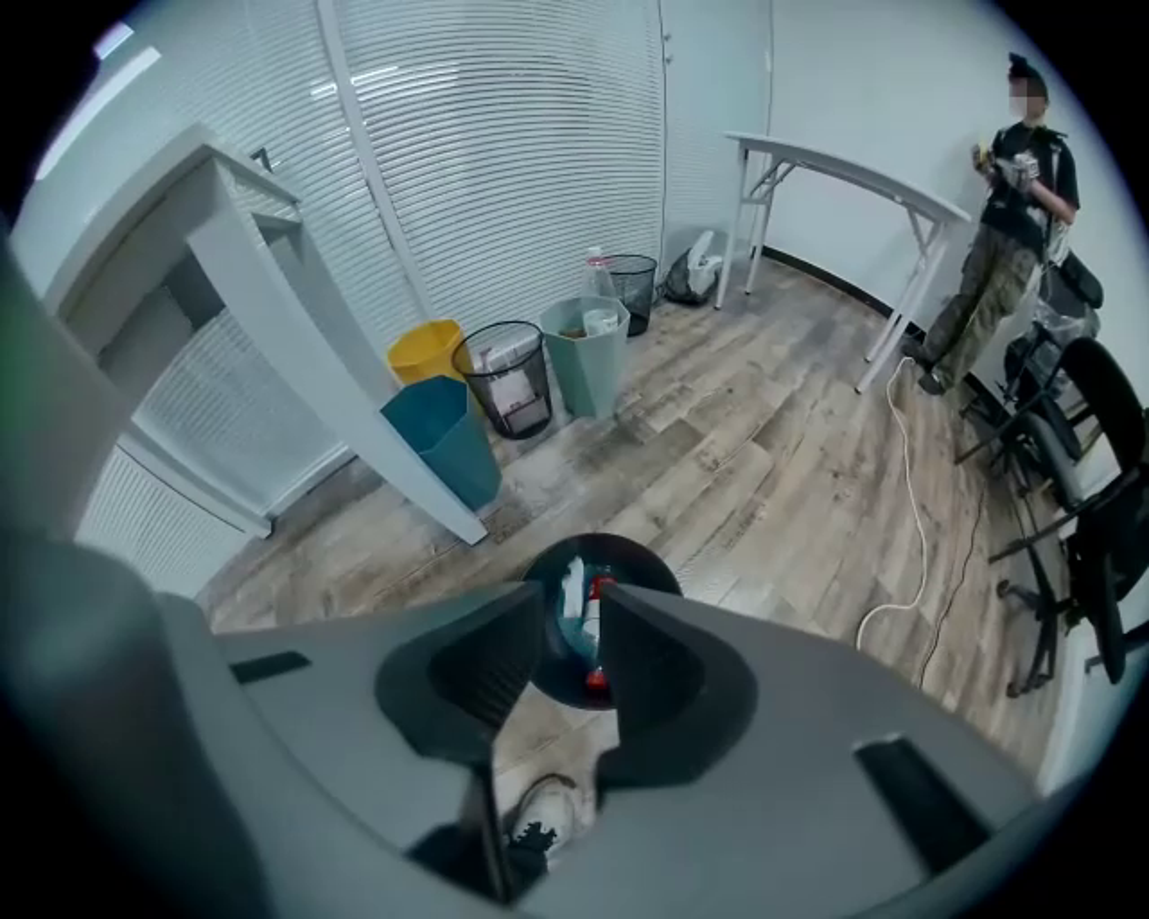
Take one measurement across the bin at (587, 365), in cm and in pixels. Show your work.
True span ≈ 18.1 cm
Edges: (549, 353), (624, 359)
Span in the image = √((624 − 549)² + (359 − 353)²) = 75 px
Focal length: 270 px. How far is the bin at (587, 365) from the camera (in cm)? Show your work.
Depth = focal length × true span ÷ span in the image = 270 × 18.1 ÷ 75 = 65.2 cm
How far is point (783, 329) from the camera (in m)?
0.99
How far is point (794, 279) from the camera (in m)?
1.35
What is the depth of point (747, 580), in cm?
48.9
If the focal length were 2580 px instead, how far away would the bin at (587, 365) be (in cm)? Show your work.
Depth = focal length × true span ÷ span in the image = 2580 × 18.1 ÷ 75 = 622.6 cm
